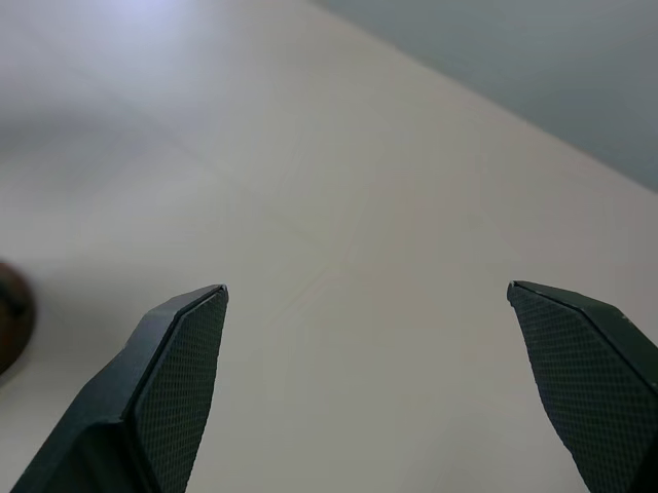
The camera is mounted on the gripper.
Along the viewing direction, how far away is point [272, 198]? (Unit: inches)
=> 14.0
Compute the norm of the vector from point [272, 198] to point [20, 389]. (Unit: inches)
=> 8.6
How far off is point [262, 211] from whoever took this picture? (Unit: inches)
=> 13.6
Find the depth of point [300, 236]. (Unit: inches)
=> 13.3
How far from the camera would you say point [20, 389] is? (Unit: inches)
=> 9.0
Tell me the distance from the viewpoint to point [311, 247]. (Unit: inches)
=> 13.1
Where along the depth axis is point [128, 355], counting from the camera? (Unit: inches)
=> 2.6
